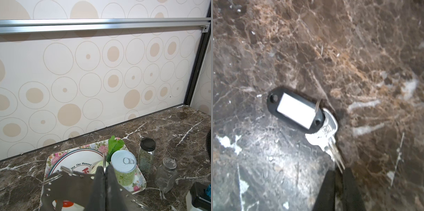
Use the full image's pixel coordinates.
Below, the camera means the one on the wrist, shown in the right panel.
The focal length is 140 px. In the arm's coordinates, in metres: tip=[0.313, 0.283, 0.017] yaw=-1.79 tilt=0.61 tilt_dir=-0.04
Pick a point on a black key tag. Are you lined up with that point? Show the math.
Black key tag: at (295, 111)
Spot straight below the gripper: (338, 174)
Gap right in the picture ~ -0.032 m
Gap up in the picture ~ 0.042 m
Picture right, in the arm's axes = (cos(yaw), sin(yaw)) = (cos(-1.79), sin(-1.79)) = (-0.217, -0.976)
Picture up, in the arm's axes = (-sin(yaw), cos(yaw)) = (0.976, -0.217)
Move = gap right * picture right + gap up * picture up = -0.032 * (-0.217, -0.976) + 0.042 * (0.976, -0.217) = (0.048, 0.022) m
Target = tip + move = (0.313, 0.283) + (0.048, 0.022) = (0.361, 0.305) m
Length of the move = sqrt(0.048**2 + 0.022**2) = 0.053 m
Lined up (within 0.02 m)? 0.053 >= 0.02, so no
